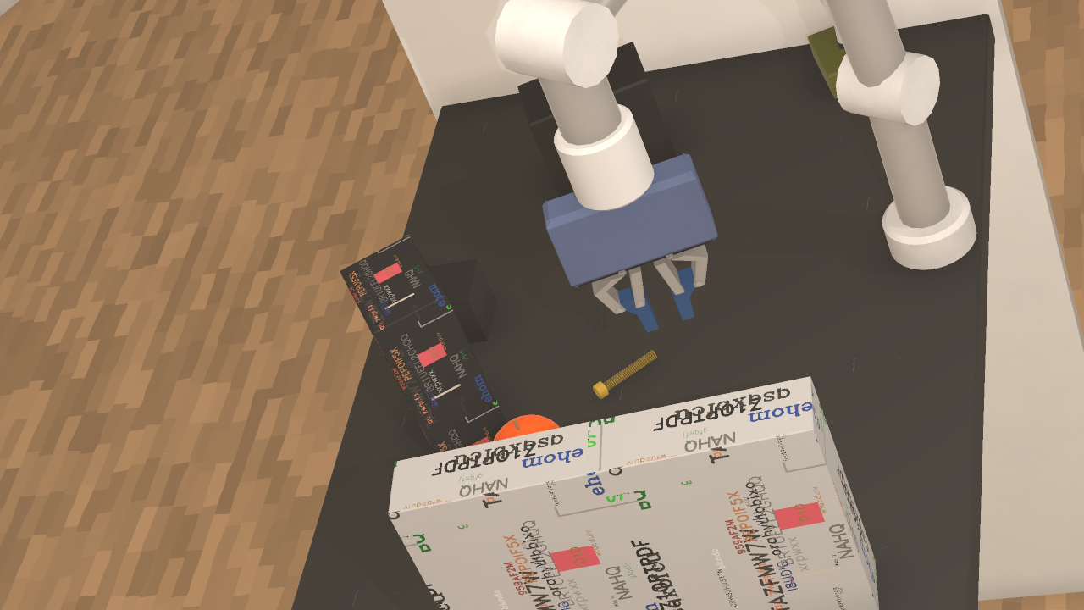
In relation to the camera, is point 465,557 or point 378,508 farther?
point 378,508

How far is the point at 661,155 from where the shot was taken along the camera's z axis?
202.8 centimetres

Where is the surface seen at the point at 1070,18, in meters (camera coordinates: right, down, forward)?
(0.756, -0.410, 3.305)

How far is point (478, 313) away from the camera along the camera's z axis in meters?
1.924

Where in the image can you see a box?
(424, 346)

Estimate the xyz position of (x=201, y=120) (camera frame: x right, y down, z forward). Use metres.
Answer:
(-0.568, -0.308, 3.864)

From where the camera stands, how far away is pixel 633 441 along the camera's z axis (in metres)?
1.516

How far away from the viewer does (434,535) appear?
5.102ft

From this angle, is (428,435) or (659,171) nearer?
(659,171)

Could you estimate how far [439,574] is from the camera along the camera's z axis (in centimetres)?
158.1

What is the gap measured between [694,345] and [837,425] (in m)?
0.165

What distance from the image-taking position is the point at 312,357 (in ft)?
10.834

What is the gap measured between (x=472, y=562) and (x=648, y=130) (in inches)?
22.21

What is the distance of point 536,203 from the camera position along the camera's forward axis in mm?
2053

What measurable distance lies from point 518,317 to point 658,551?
0.431 metres

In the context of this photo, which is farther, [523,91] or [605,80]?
[523,91]

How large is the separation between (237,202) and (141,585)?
2.597ft

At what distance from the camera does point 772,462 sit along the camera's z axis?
1493 mm
